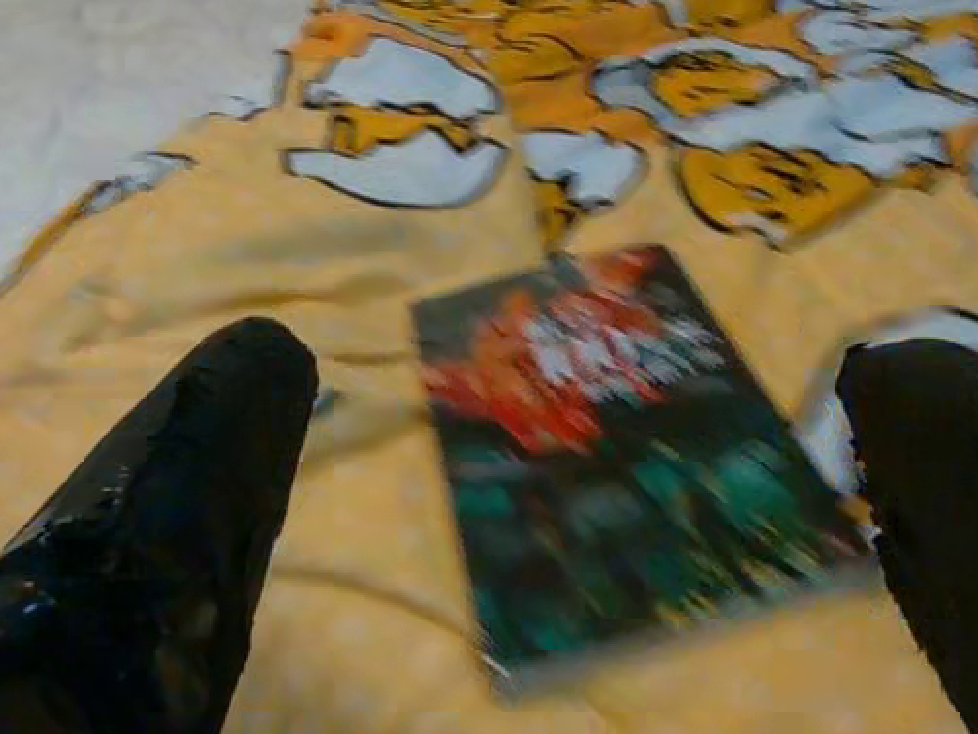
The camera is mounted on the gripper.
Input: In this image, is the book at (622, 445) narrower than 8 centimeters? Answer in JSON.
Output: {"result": false}
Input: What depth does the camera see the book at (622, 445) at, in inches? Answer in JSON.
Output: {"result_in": 12.7}
